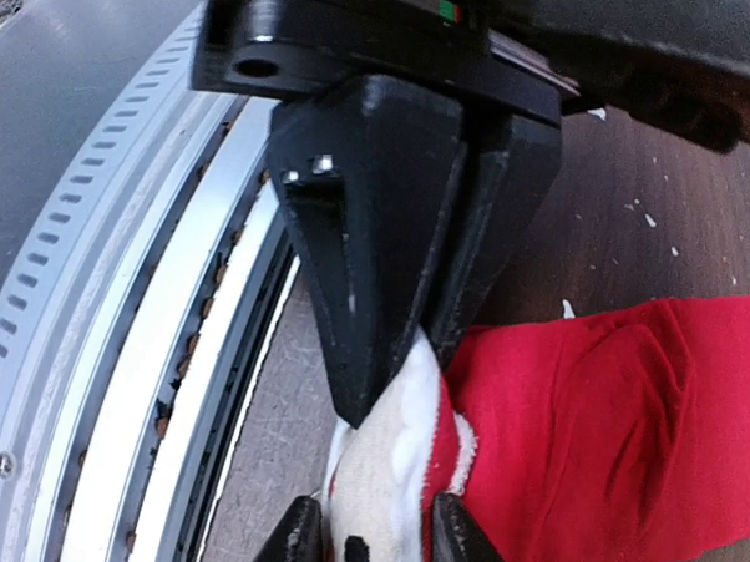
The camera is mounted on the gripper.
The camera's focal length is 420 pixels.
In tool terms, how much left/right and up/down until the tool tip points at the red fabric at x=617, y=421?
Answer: 68 mm right / 12 mm up
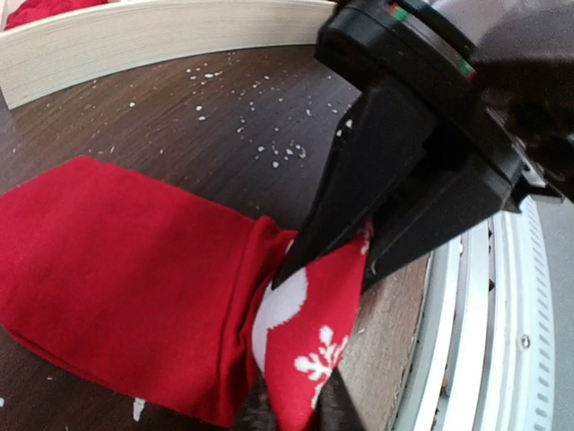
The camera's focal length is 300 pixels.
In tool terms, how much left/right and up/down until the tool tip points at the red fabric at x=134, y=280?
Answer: 61 mm left / 26 mm up
